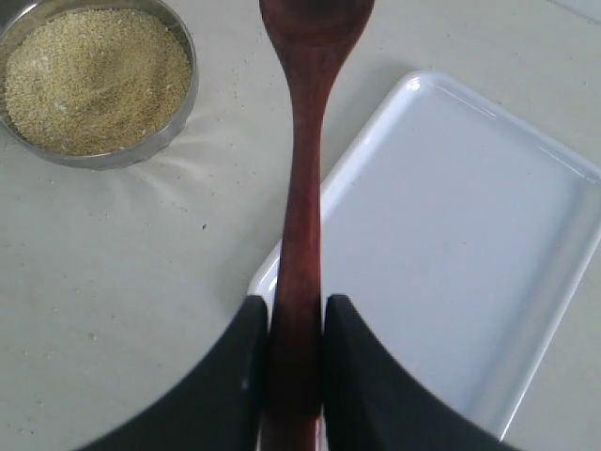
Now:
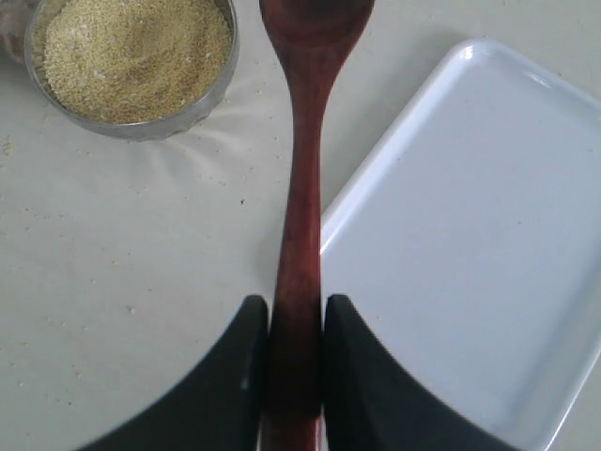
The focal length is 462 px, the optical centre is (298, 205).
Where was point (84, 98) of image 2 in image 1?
[45, 129]
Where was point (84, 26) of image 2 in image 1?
[44, 58]
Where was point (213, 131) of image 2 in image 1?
[175, 158]
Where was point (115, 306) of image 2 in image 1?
[76, 334]
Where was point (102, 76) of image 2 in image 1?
[63, 107]
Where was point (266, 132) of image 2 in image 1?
[227, 158]
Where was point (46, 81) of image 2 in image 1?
[6, 113]
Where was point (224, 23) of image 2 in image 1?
[184, 55]
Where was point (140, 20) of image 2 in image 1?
[101, 51]
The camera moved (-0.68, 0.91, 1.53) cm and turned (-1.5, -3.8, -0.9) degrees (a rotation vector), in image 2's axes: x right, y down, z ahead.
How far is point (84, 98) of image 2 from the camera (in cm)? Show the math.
In image 1: (45, 129)
Lens distortion: small
Without the rotation = (45, 129) rotated by (1.5, 3.8, 0.9) degrees = (84, 116)
Parallax in y = 116 - 98 = 18 px
Pixels from centre = 116 - 205 = -89 px
Depth = (focal length * move down - pixels from centre * move ahead) / parallax = (462 * 0.91 - (-89) * 1.53) / 18 = (420.42 - (-136.17)) / 18 = 556.59 / 18 = 30.9 cm
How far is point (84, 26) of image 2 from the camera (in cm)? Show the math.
In image 1: (44, 58)
Lens distortion: small
Without the rotation = (44, 58) rotated by (1.5, 3.8, 0.9) degrees = (83, 46)
Parallax in y = 46 - 26 = 20 px
Pixels from centre = 46 - 205 = -159 px
Depth = (focal length * move down - pixels from centre * move ahead) / parallax = (462 * 0.91 - (-159) * 1.53) / 20 = (420.42 - (-243.27)) / 20 = 663.69 / 20 = 33.2 cm
